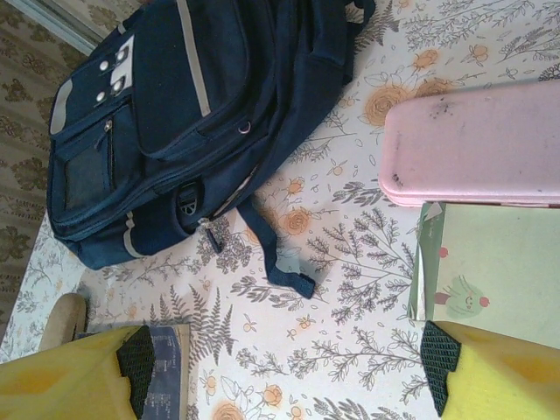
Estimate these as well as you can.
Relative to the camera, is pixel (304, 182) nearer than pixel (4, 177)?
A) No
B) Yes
B) Yes
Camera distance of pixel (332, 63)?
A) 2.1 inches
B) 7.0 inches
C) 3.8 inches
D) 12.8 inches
D) 12.8 inches
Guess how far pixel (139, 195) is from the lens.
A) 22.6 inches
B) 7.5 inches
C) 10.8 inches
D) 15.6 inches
D) 15.6 inches
